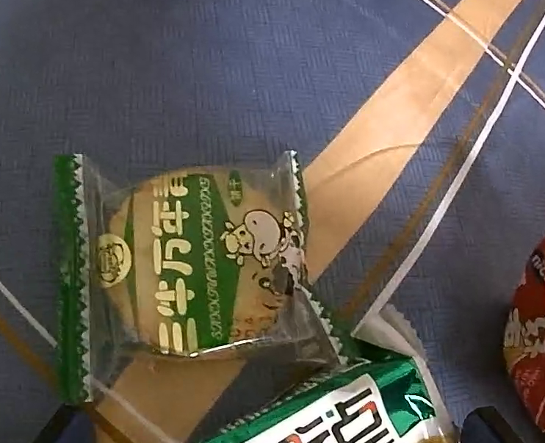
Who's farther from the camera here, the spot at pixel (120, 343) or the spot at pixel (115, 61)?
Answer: The spot at pixel (115, 61).
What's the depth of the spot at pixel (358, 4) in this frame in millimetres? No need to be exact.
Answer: ~187 mm.
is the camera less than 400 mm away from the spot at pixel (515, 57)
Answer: Yes.
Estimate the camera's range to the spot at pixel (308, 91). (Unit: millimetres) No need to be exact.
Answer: ~160 mm.
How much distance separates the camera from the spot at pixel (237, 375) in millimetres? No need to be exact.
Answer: ~119 mm.
